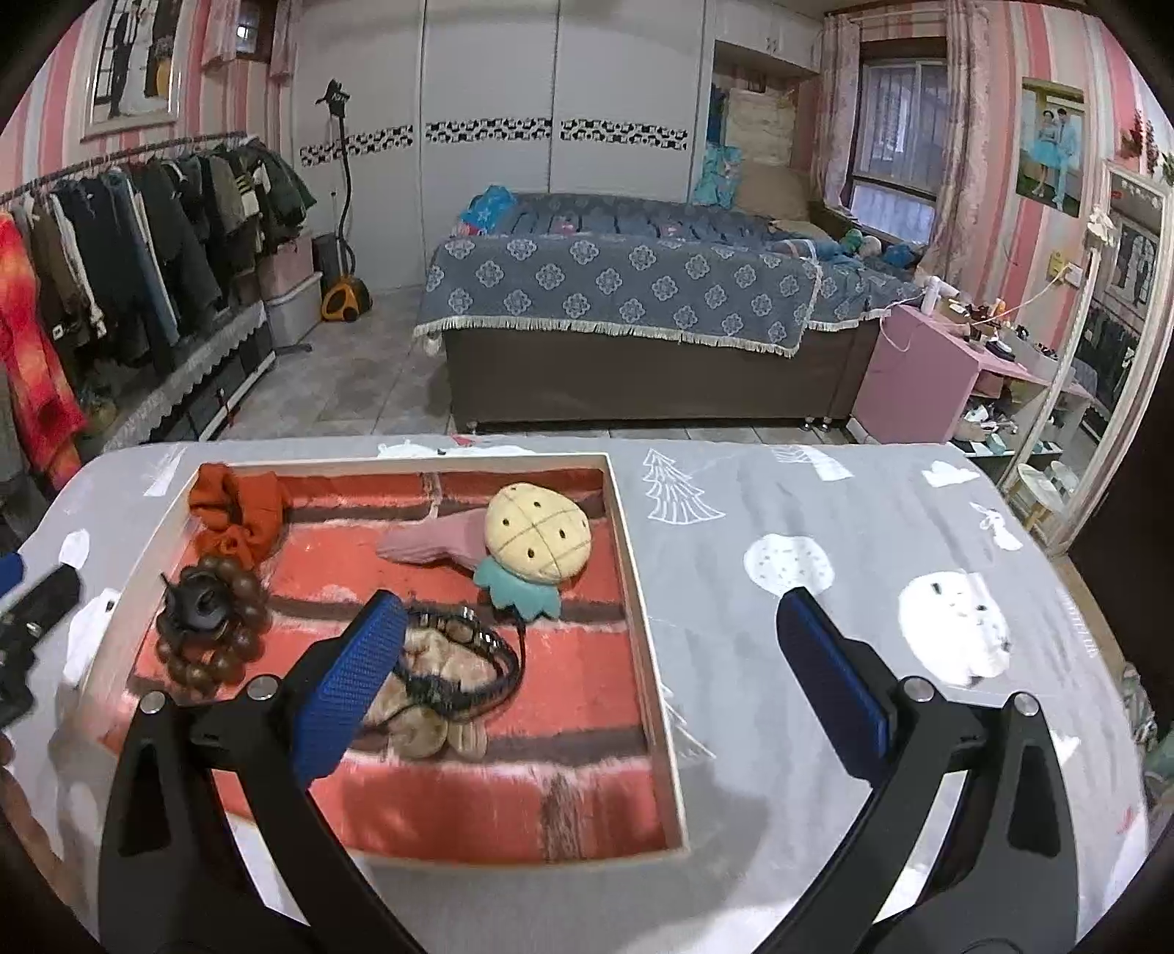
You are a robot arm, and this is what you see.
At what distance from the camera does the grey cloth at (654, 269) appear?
Roughly 1312 millimetres.
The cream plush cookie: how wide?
Approximately 60 millimetres.
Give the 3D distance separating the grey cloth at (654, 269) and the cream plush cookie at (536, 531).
Best guess: 1276 millimetres.
